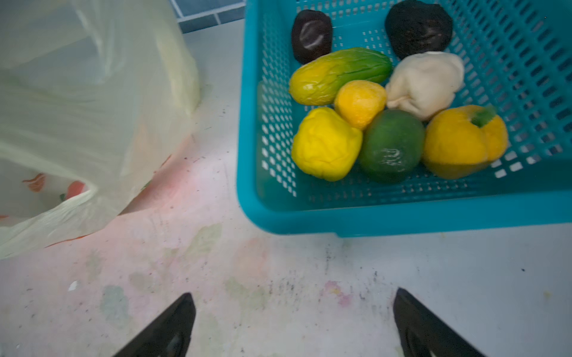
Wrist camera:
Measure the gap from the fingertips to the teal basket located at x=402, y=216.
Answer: 7.7 cm.
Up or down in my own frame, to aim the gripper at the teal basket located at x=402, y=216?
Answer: Up.
